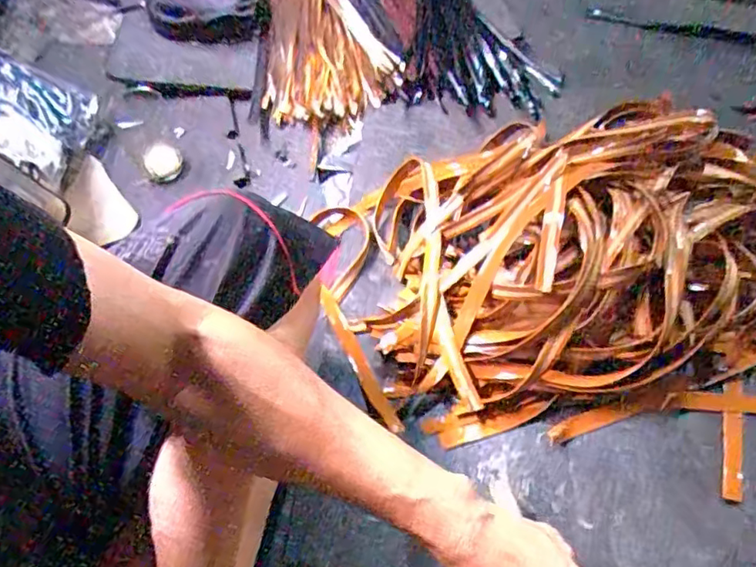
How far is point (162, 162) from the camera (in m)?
0.72
